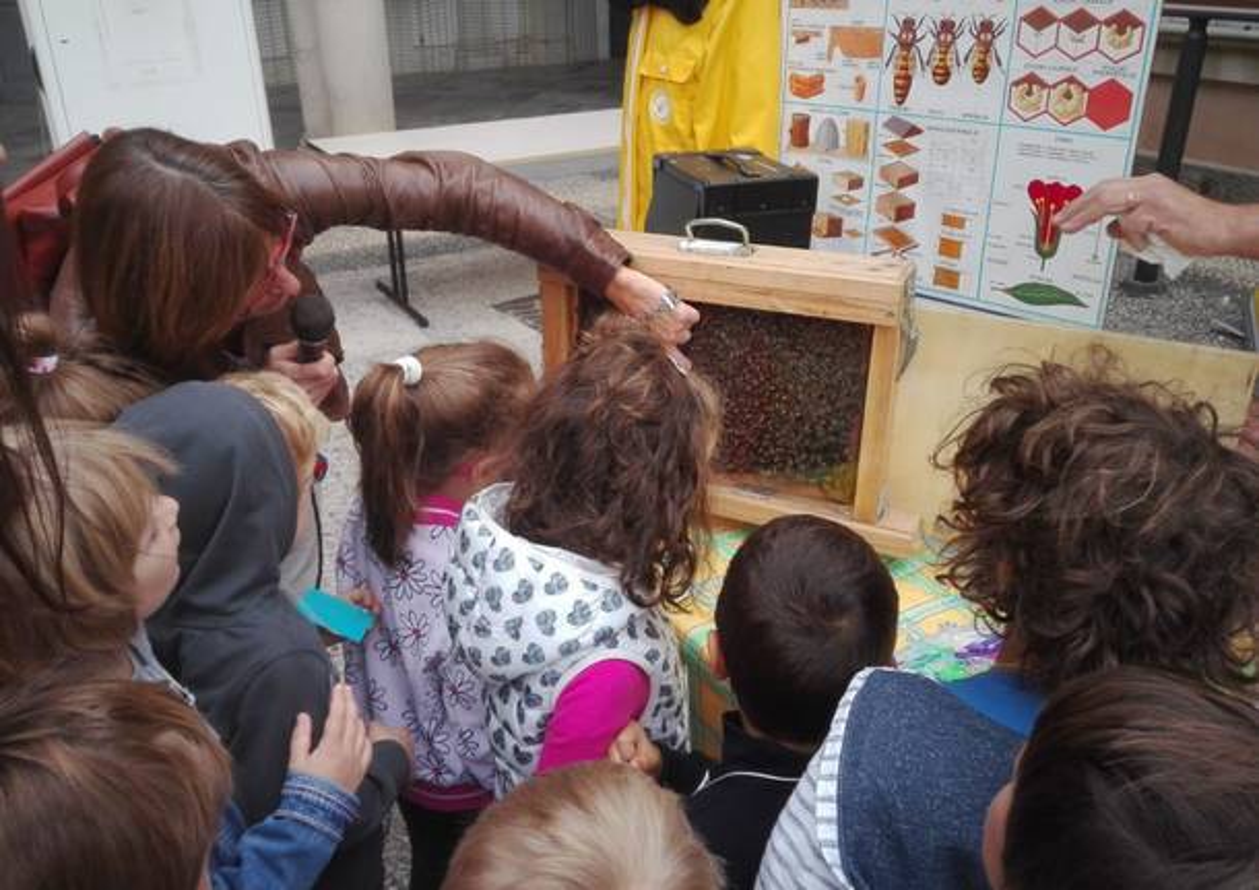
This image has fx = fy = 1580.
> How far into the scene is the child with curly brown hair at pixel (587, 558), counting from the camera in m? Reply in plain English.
About 2.04 m from the camera.
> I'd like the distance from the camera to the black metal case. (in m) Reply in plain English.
Estimated at 2.76 m.
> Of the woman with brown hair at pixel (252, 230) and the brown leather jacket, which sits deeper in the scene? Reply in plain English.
The brown leather jacket lies farther out.
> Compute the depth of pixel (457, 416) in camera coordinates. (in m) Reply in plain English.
Its depth is about 2.21 m.
